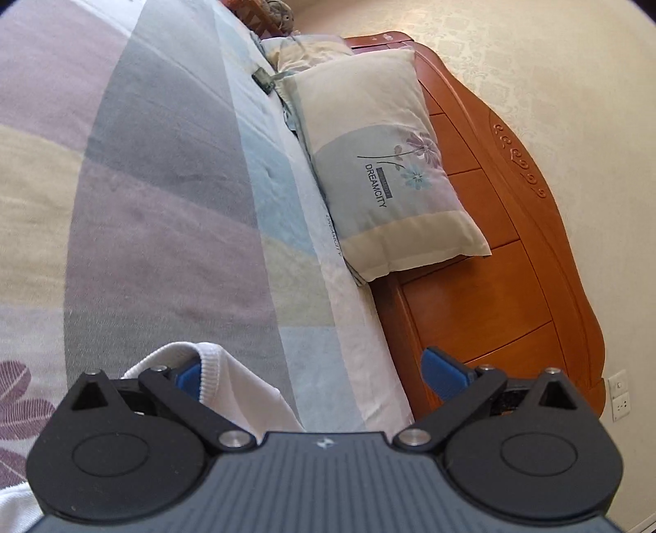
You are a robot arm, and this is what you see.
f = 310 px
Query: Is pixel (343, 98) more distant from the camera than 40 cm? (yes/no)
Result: yes
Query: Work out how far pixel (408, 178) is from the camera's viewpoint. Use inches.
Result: 25.3 in
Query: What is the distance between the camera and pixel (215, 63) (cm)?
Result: 46.0 cm
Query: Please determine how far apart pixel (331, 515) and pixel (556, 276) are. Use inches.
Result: 38.6 in
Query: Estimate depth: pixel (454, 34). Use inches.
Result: 41.4 in
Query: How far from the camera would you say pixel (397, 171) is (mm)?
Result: 645 mm
